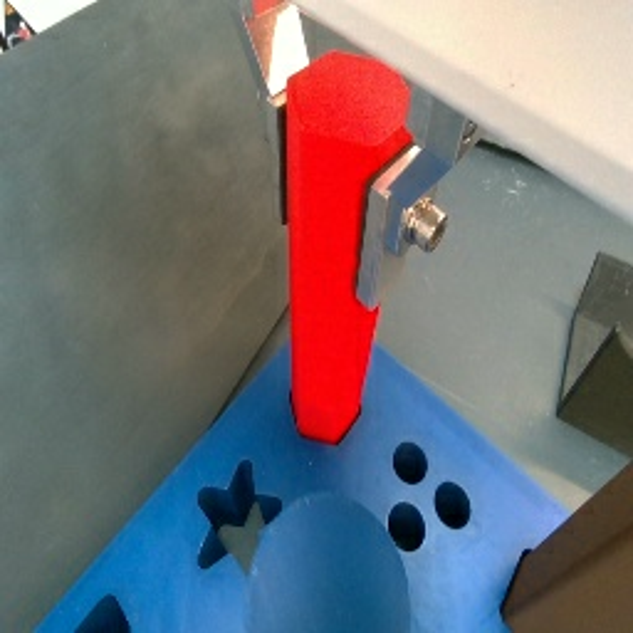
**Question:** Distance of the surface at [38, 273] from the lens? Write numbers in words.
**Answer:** twenty-two centimetres

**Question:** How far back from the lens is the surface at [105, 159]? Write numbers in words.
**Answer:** twenty-five centimetres

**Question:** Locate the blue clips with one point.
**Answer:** not in the image

